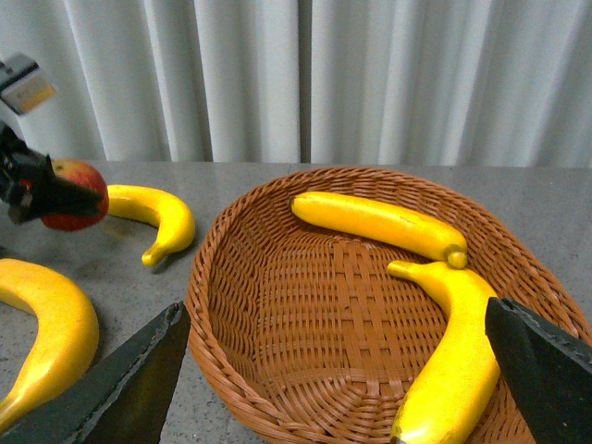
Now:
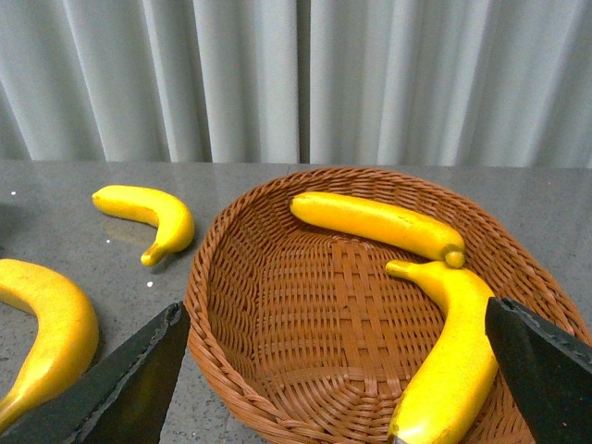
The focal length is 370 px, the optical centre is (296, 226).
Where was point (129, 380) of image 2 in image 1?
on the gripper
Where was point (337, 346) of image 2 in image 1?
[338, 347]
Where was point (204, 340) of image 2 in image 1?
[205, 341]
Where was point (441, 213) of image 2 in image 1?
[443, 213]
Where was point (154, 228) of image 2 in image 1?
[155, 227]
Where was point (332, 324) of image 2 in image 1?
[334, 324]
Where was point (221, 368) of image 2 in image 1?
[222, 369]
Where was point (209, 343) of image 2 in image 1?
[210, 344]
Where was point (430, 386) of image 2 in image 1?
[433, 388]
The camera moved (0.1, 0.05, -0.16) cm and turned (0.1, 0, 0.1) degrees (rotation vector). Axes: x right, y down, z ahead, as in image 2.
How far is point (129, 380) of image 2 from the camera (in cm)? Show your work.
Same point in image 1: it moves with the camera, so can't triangulate
Depth by eye ~ 7.0 cm
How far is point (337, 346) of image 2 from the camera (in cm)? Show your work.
Same point in image 1: (338, 347)
Lens distortion: small
With the camera's turn undone = (338, 347) rotated by (-0.1, 0, -0.1) degrees = (338, 348)
Disparity in y = 348 - 346 = 2 px, too small to triangulate
Depth by eye ~ 27.6 cm
